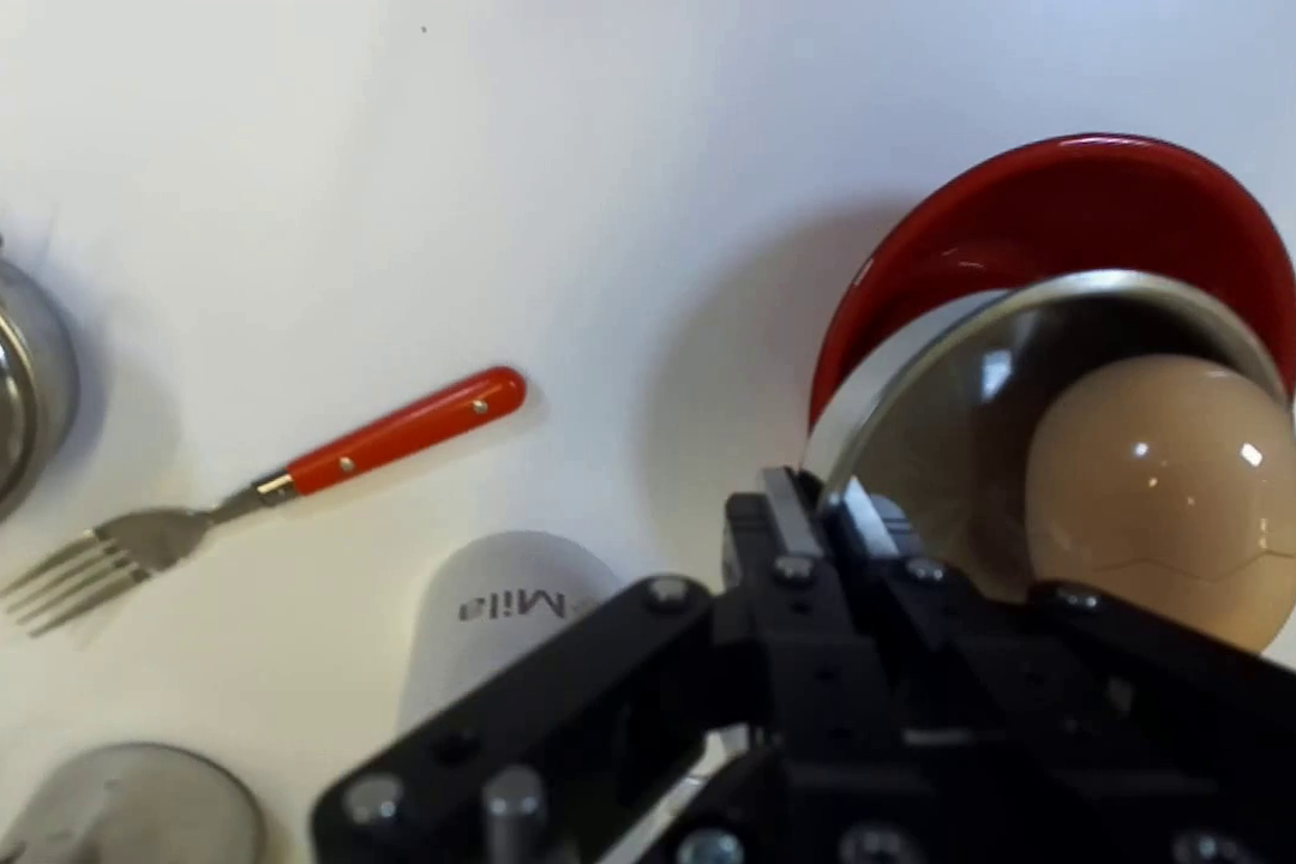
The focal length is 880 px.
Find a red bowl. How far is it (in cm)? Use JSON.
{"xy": [1120, 215], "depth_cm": 27.9}
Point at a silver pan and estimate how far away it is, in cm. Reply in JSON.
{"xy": [940, 461], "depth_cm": 18.5}
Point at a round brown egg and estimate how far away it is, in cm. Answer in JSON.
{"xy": [1168, 491], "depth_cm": 15.4}
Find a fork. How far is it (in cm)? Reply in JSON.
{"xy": [348, 465], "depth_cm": 30.6}
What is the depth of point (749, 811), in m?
0.09
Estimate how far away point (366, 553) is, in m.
0.33
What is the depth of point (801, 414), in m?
0.33
